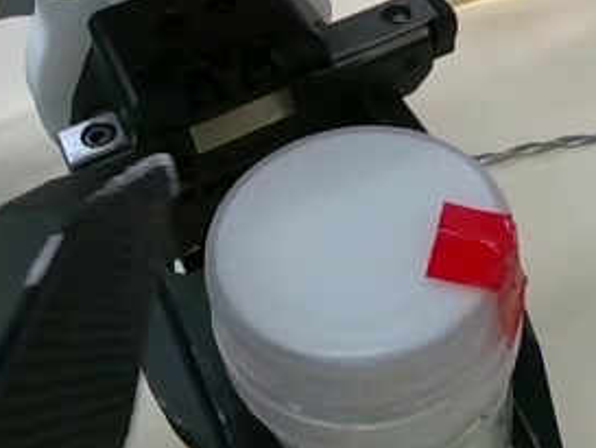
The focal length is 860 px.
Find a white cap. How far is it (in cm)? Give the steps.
Pixel: (367, 359)
Opposite edges: (212, 305), (467, 288)
Apparent size = √((467 - 212)² + (305 - 288)²) = 256 px
Physical size ≈ 3.2 cm
Distance = focal length · physical size / apparent size = 860 · 3.2 / 256 = 10.8 cm
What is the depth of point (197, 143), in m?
0.14
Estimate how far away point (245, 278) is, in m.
0.11
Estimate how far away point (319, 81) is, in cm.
15.3
